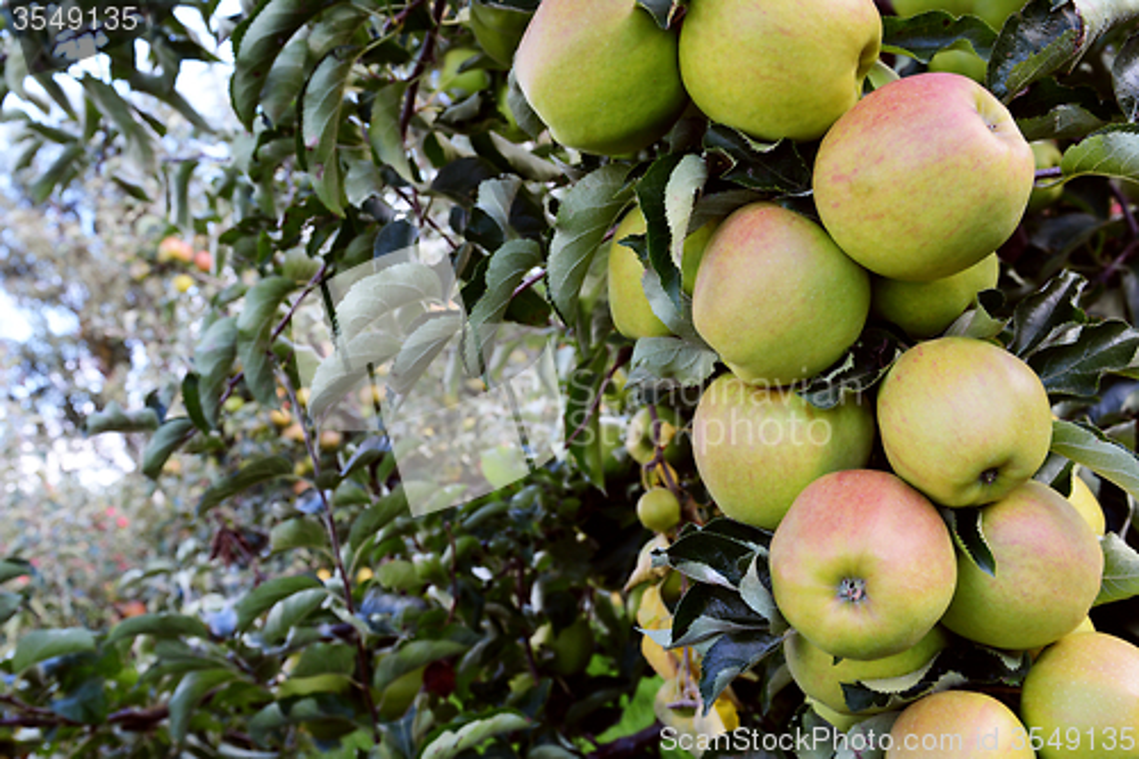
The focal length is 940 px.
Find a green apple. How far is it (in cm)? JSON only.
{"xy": [923, 176], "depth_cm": 30.8}
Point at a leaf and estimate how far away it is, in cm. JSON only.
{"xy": [326, 124], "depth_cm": 47.7}
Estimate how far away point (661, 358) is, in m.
0.374
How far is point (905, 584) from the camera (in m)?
0.305
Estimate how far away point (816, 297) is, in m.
0.324
